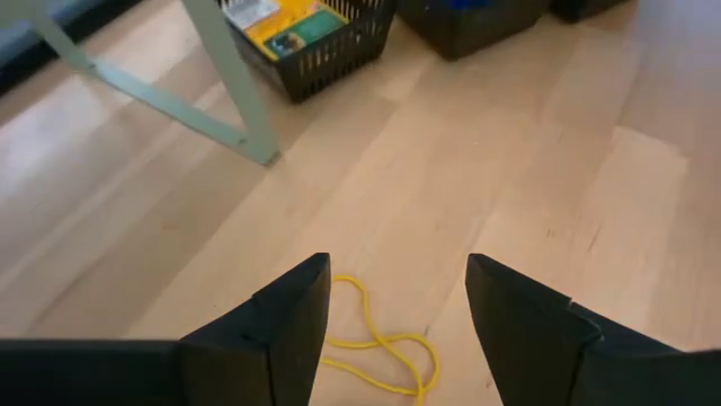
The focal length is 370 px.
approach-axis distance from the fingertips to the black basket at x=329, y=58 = 184 mm
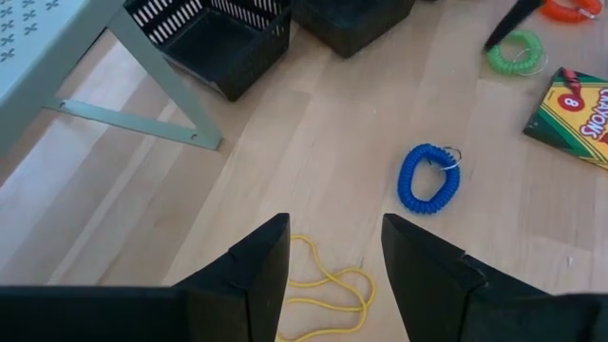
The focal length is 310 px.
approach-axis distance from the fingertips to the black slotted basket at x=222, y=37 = 278 mm
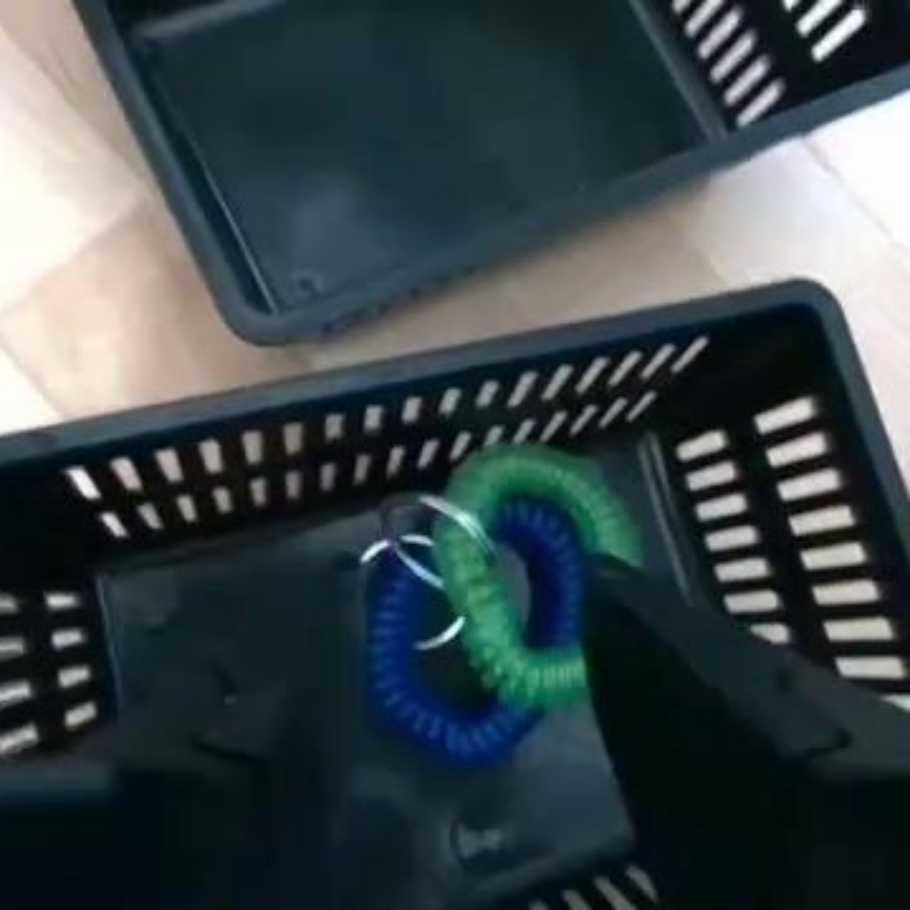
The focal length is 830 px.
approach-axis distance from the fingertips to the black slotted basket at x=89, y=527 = 37 mm
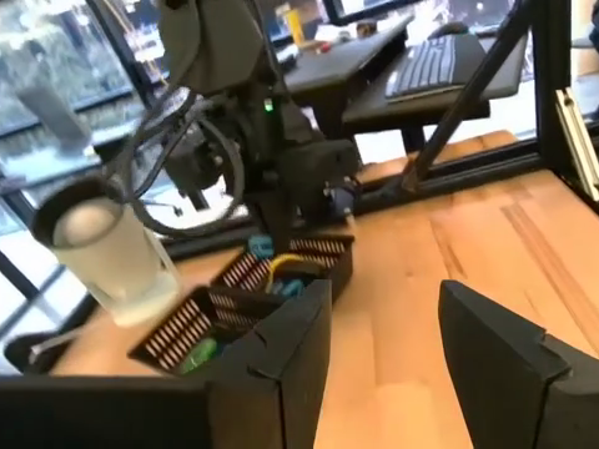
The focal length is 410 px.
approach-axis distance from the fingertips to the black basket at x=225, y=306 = 326 mm
